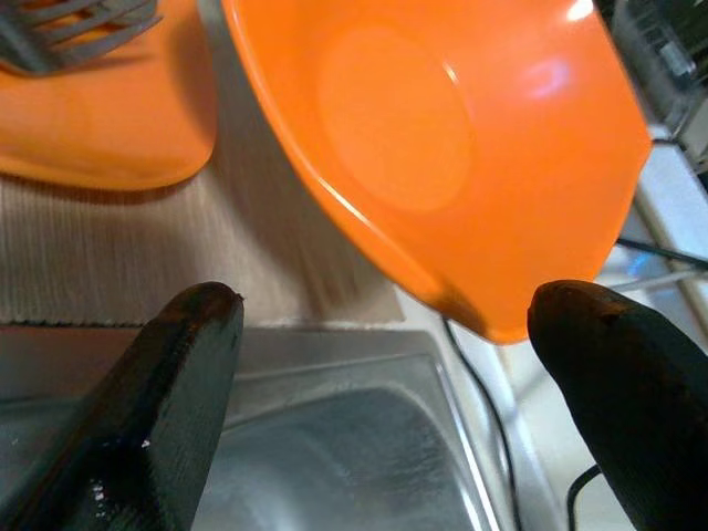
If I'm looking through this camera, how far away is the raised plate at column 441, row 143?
21.2 cm
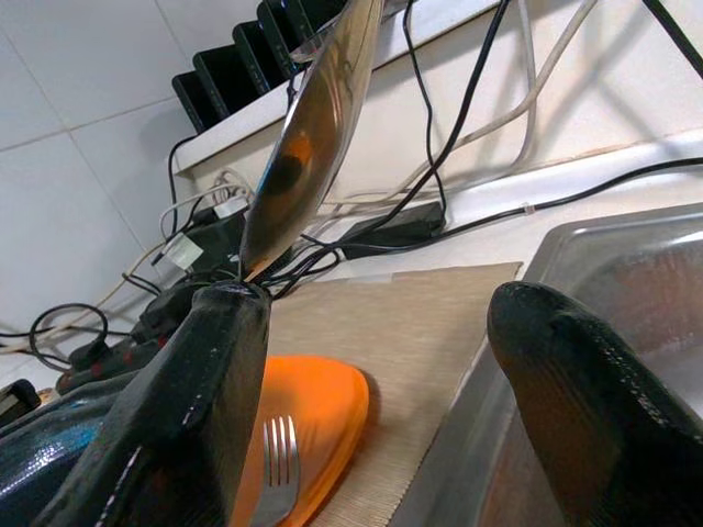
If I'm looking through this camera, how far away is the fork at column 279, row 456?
27.6 cm
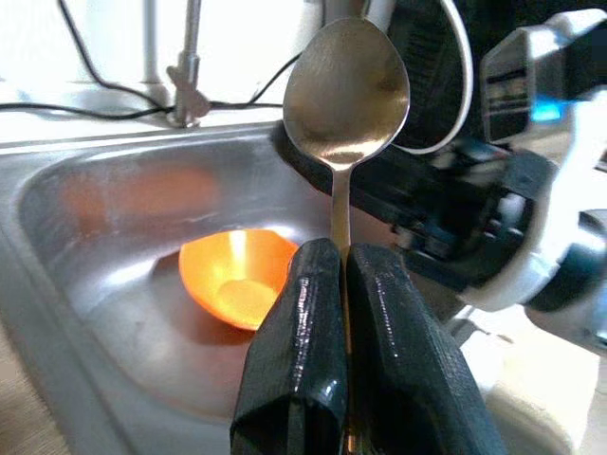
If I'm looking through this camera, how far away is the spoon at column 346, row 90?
13.5 cm
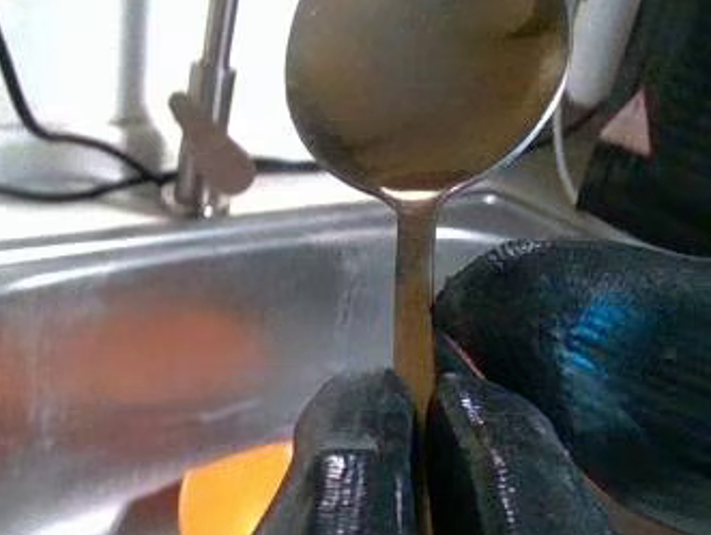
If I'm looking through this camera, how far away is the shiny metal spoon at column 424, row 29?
14.0 cm
